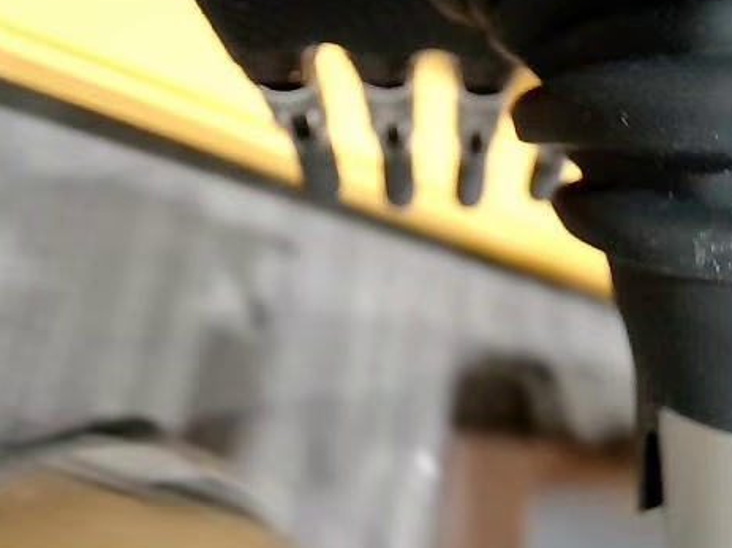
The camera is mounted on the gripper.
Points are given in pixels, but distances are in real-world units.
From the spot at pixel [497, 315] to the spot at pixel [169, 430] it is 0.435 m.
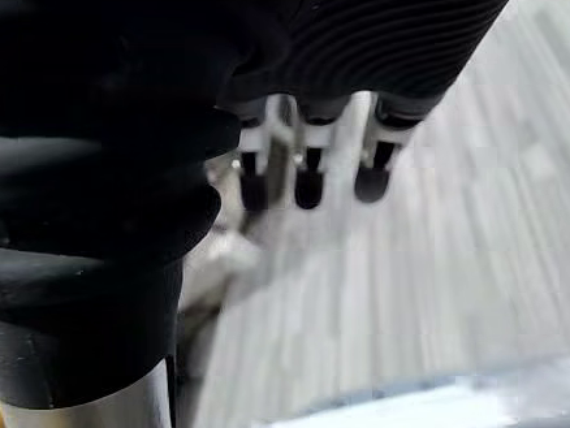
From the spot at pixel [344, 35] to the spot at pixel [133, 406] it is 0.114 m.
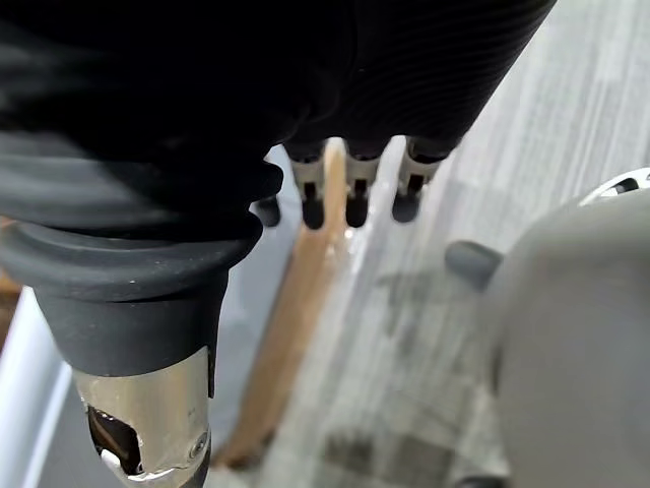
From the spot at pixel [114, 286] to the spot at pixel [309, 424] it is 0.602 m.
